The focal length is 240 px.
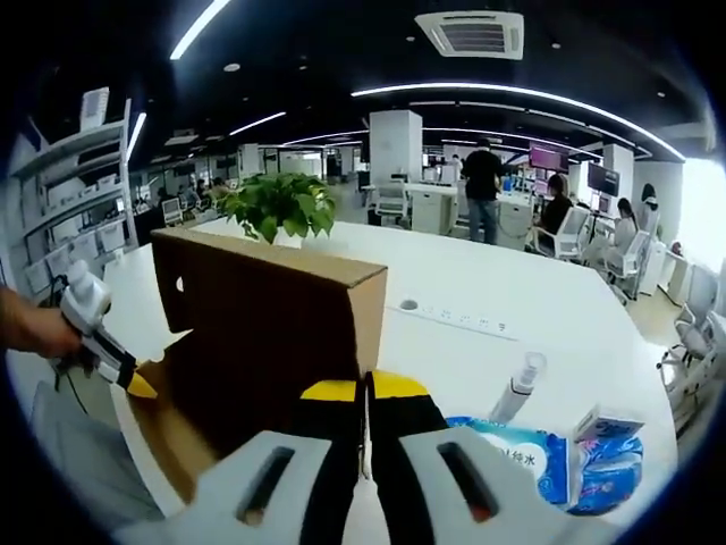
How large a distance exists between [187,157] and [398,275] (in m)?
6.861

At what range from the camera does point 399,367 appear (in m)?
0.356

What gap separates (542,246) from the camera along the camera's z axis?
1948mm

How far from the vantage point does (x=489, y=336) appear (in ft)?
1.329

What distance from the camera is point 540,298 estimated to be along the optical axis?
0.513 meters

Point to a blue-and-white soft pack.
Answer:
(543, 460)

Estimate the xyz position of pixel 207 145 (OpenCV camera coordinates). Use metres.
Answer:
(-4.259, -3.318, 4.830)

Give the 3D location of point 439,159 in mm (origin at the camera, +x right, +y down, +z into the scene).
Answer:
(1838, -2638, 5181)

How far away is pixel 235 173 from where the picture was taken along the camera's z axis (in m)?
5.533

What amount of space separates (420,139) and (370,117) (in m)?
1.337

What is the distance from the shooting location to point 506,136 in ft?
14.730

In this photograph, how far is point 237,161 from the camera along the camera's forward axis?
5.484 metres

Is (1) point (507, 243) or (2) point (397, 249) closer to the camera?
(2) point (397, 249)

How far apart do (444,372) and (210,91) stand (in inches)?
192.90

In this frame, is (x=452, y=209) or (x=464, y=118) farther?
(x=464, y=118)

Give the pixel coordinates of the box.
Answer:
(267, 328)

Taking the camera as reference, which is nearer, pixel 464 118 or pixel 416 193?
pixel 416 193

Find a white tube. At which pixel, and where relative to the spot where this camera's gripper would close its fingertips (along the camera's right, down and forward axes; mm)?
(516, 385), offset (158, 75, 73)

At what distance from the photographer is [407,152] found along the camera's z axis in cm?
492.3

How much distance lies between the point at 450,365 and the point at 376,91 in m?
4.690
